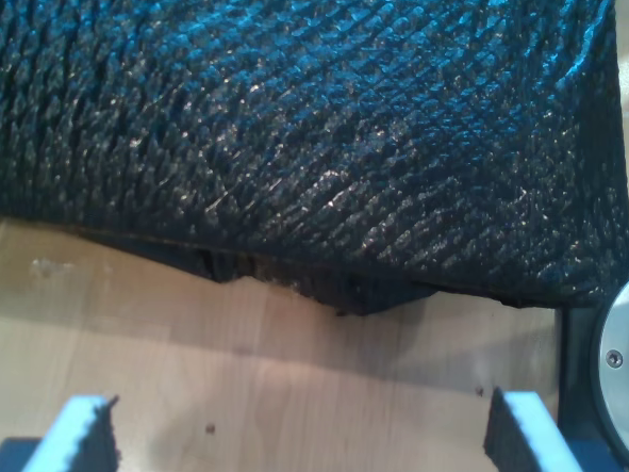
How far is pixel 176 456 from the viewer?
0.29 m

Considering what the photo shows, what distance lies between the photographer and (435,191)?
239 millimetres

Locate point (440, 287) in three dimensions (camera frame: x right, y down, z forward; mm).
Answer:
(49, 20, 255)

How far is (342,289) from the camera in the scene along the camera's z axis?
0.28 m

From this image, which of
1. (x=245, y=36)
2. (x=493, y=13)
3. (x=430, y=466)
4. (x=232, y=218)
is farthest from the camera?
(x=430, y=466)

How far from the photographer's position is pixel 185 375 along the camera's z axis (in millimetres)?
304

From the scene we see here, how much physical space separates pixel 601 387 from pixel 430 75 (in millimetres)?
174

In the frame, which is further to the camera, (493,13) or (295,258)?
(493,13)

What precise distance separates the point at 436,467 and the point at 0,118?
238 millimetres

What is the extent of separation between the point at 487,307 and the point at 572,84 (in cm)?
11.8

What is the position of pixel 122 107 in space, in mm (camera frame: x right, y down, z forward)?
(-70, -47, 240)

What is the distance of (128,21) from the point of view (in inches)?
9.88

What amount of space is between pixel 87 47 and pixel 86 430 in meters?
0.17

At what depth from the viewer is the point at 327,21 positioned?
26.1cm

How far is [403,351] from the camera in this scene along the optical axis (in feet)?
1.04

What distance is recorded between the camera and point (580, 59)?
0.895 feet

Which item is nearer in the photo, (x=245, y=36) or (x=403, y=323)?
(x=245, y=36)

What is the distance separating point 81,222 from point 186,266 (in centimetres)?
8.0

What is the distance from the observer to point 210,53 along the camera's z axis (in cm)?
24.9

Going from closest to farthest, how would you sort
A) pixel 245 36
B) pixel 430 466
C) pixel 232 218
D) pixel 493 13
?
pixel 232 218 → pixel 245 36 → pixel 493 13 → pixel 430 466

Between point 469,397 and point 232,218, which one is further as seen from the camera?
point 469,397

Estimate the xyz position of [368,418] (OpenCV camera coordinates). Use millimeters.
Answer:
(26, 86, 308)

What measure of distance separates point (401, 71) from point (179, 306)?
151 millimetres
